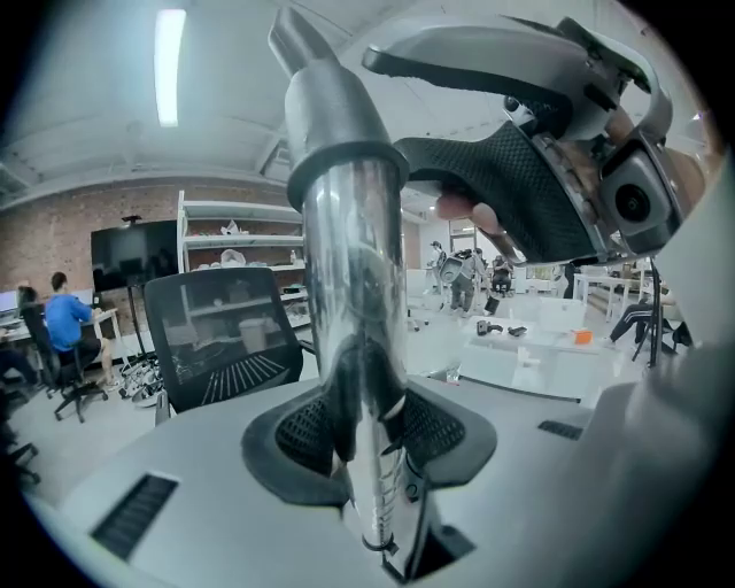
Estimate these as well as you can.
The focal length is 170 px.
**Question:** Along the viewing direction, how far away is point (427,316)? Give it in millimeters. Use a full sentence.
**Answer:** The distance from the camera to point (427,316) is 3339 mm.

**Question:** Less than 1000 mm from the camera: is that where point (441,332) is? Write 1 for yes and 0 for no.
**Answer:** 0

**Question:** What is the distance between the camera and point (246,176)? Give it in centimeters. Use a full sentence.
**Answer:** Point (246,176) is at a depth of 233 cm.

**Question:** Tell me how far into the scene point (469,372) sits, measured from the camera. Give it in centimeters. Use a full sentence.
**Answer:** Along the camera's viewing axis, point (469,372) is 134 cm out.

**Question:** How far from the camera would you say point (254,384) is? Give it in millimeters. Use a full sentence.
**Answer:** The z-distance from the camera to point (254,384) is 550 mm.

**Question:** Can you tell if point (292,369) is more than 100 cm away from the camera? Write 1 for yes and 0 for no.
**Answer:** 0

